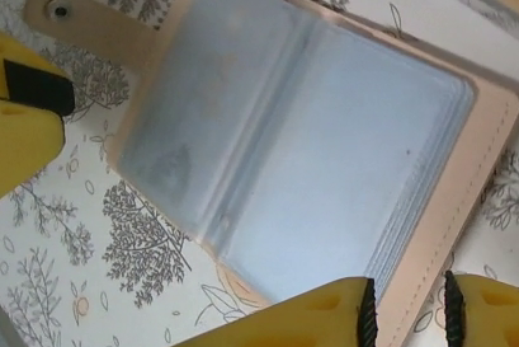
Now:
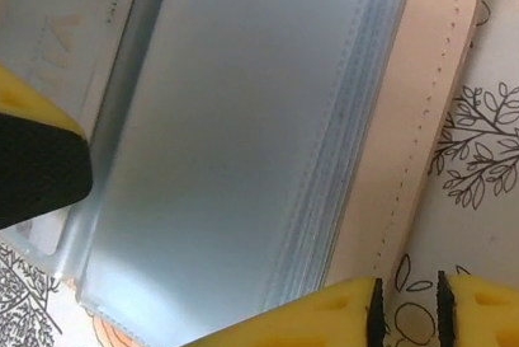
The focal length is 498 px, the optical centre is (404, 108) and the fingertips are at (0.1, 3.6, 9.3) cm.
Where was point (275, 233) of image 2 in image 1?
[366, 239]
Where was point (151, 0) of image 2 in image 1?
[290, 60]
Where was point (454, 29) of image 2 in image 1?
[504, 123]
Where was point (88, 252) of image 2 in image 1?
[225, 229]
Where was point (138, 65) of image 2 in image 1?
[274, 105]
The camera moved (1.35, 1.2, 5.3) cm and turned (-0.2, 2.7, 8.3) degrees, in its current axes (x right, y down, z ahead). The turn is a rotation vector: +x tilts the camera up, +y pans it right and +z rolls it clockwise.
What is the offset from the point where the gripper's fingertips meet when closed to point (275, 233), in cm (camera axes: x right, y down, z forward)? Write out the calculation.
Same point in image 1: (366, 239)
Lens distortion: small
Corrected for the turn = (366, 239) rotated by (0.2, -2.7, -8.3) degrees = (362, 243)
Shift in x = 362 − 275 = 87 px
Pixels from centre = 362 − 404 = -42 px
Depth = (focal length × move right − pixels from centre × move ahead) ÷ shift = (498 × 1.35 − (-42) × 5.3) ÷ 87 = (672.3 − (-222.6)) ÷ 87 = 894.9 ÷ 87 = 10.3 cm
Right of the camera = (x − centre x) × depth ÷ focal length = (275 − 404) × 10.3 ÷ 498 = -2.7 cm
Down from the camera = (y − centre y) × depth ÷ focal length = (233 − 108) × 10.3 ÷ 498 = 2.6 cm
From the fingertips = (right, down, depth) − fingertips = (-2.7, 2.6, 10.3) − (0.1, 3.6, 9.3) = (-2.8, -1.0, 1.0) cm
Between the fingers? maybe
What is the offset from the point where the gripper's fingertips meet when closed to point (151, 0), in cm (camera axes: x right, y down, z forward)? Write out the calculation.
Same point in image 1: (290, 60)
Lens distortion: small
Corrected for the turn = (290, 60) rotated by (0.2, -2.7, -8.3) degrees = (259, 77)
Shift in x = 259 − 151 = 108 px
Pixels from centre = 259 − 404 = -145 px
Depth = (focal length × move right − pixels from centre × move ahead) ÷ shift = (498 × 1.35 − (-145) × 5.3) ÷ 108 = (672.3 − (-768.5)) ÷ 108 = 1440.8 ÷ 108 = 13.3 cm
Right of the camera = (x − centre x) × depth ÷ focal length = (151 − 404) × 13.3 ÷ 498 = -6.8 cm
Down from the camera = (y − centre y) × depth ÷ focal length = (0 − 108) × 13.3 ÷ 498 = -2.9 cm
From the fingertips = (right, down, depth) − fingertips = (-6.8, -2.9, 13.3) − (0.1, 3.6, 9.3) = (-6.9, -6.5, 4.0) cm
Between the fingers? no
